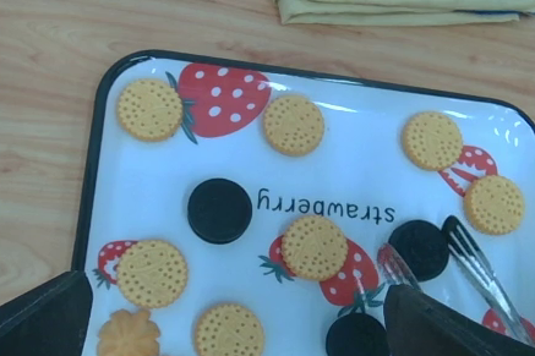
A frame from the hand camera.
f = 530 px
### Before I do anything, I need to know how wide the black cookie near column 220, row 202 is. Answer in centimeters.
4.6 cm

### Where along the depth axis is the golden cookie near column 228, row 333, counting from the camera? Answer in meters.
0.366 m

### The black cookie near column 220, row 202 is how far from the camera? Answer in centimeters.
38.5 cm

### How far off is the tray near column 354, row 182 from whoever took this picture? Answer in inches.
16.0 in

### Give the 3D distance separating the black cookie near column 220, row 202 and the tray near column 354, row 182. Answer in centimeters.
10.6 cm

